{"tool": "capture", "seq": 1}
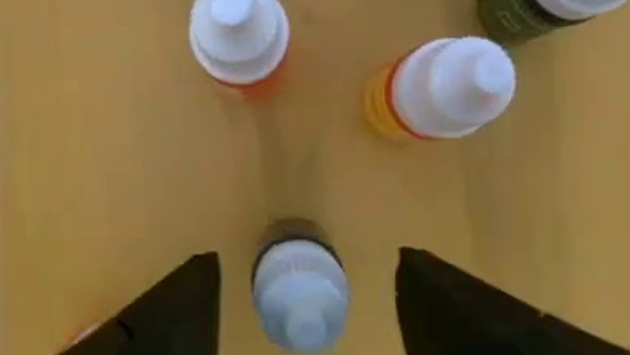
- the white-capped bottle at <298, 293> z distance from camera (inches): 3.2
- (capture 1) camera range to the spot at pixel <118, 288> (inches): 4.9
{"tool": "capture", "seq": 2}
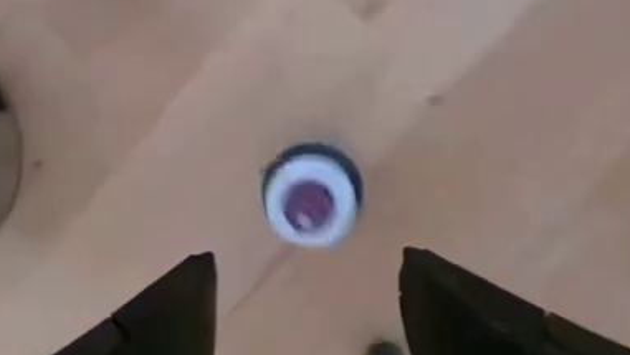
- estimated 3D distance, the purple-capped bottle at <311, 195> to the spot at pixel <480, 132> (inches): 3.4
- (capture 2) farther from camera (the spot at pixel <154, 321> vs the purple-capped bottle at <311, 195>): purple-capped bottle at <311, 195>
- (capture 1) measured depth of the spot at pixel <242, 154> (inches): 5.0
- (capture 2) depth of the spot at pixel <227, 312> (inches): 10.7
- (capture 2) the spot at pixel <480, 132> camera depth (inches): 10.4
